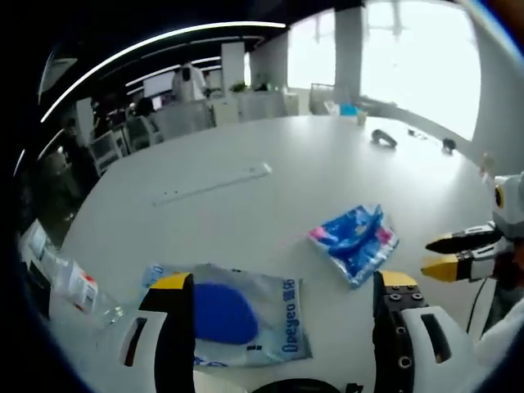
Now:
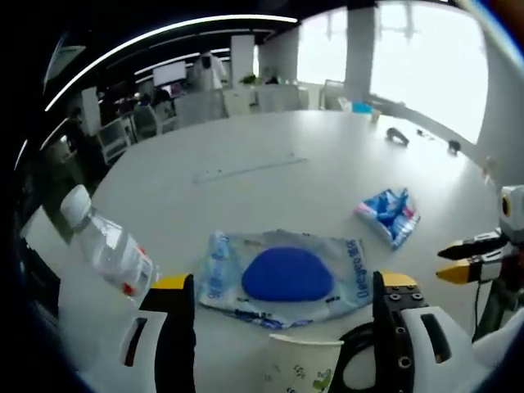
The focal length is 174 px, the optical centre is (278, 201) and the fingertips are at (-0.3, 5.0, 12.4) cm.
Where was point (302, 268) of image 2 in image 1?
[224, 309]
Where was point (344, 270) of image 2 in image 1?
[274, 316]
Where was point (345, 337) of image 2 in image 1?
[262, 389]
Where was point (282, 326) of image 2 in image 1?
[200, 363]
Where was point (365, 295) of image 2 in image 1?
[292, 349]
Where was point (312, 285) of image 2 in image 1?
[234, 328]
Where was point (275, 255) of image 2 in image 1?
[200, 291]
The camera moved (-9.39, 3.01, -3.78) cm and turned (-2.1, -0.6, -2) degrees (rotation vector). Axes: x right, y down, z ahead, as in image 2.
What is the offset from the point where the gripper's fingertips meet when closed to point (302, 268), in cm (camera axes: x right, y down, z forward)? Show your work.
Match in image 1: (224, 309)
Lens distortion: too large to triangulate
Depth by eye ≈ 20.7 cm
Right of the camera ≈ 3.0 cm
Down from the camera ≈ 8.5 cm
Offset = (right, down, depth) - fingertips = (3.0, 8.5, 20.7) - (-0.3, 5.0, 12.4) = (3.3, 3.5, 8.3) cm
Is that point where the fingertips would close? no
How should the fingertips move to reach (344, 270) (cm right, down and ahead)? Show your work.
Match in image 1: (274, 316)
Lens distortion: too large to triangulate
Depth by eye ≈ 20.6 cm
Right of the camera ≈ 8.7 cm
Down from the camera ≈ 9.2 cm
Offset = (right, down, depth) - fingertips = (8.7, 9.2, 20.6) - (-0.3, 5.0, 12.4) = (9.0, 4.2, 8.2) cm
Is that point where the fingertips would close? no
